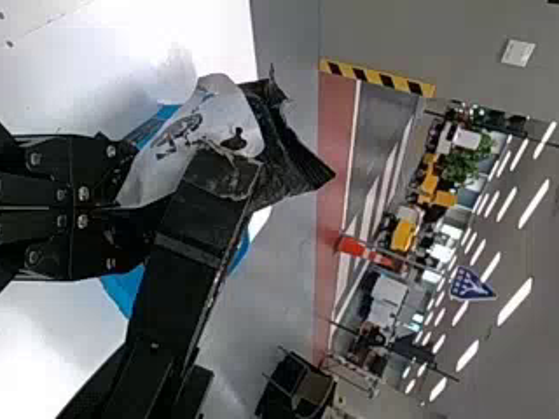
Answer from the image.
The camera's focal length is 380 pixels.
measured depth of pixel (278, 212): 310cm
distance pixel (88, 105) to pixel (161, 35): 12cm
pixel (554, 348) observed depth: 420cm
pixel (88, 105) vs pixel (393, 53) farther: Pixel (393, 53)
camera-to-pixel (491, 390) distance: 493cm
